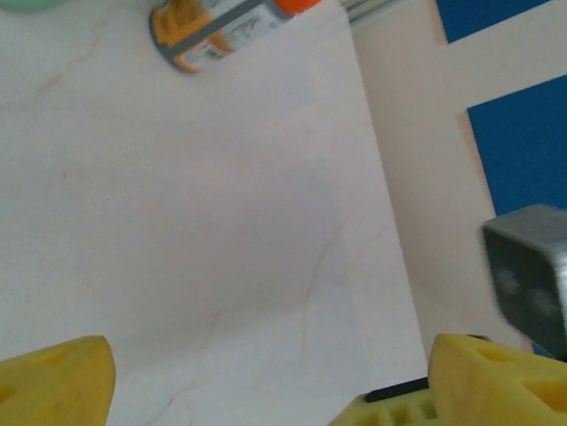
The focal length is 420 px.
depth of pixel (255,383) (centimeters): 29
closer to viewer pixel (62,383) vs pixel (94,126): pixel (62,383)
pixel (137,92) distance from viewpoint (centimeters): 26
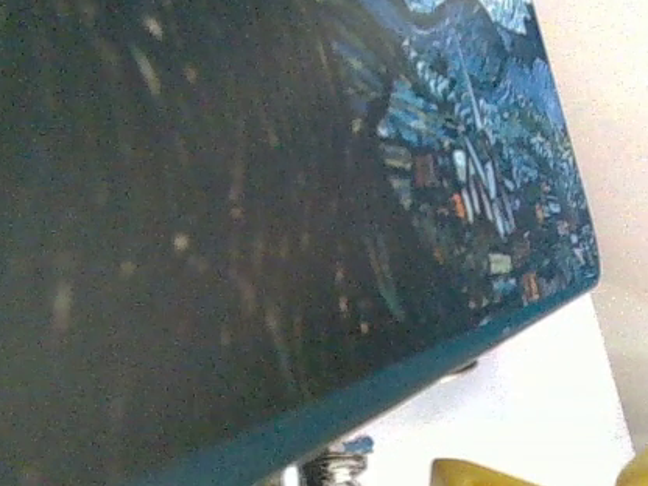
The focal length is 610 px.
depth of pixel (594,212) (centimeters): 59
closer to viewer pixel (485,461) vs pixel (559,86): pixel (485,461)
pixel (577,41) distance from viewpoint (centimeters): 58
